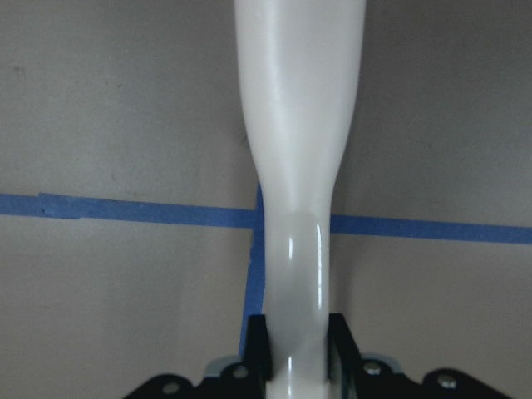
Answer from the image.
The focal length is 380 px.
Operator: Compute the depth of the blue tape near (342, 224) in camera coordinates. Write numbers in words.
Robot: Nineteen centimetres
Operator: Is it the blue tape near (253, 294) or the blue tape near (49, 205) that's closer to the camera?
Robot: The blue tape near (49, 205)
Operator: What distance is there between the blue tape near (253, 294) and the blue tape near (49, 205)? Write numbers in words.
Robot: Ten centimetres
